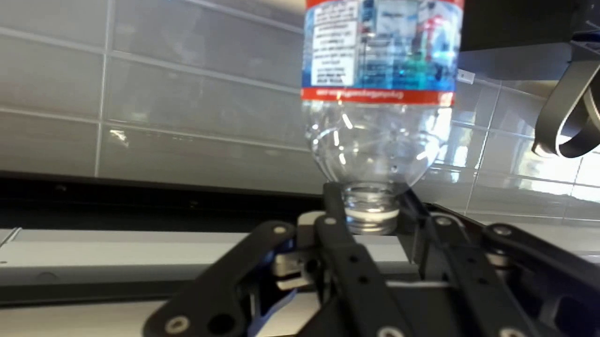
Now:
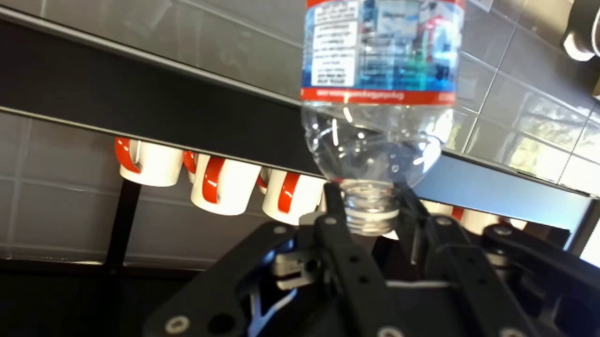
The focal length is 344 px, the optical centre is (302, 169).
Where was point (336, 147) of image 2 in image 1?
moved
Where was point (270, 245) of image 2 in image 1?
on the gripper
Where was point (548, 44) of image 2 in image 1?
[534, 96]
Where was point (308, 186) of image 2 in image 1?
hidden
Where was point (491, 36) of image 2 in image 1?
[475, 101]
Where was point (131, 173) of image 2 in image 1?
hidden
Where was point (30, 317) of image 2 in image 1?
out of view
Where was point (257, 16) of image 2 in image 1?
[264, 136]
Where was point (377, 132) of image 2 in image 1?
moved
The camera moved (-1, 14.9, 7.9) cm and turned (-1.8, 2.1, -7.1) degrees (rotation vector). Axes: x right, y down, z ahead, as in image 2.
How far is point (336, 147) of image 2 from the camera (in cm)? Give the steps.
Match in image 1: it moved, so can't triangulate
Estimated depth ≈ 15.0 cm
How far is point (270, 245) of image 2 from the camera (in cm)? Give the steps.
Match in image 1: it moves with the camera, so can't triangulate
Estimated depth ≈ 11.1 cm
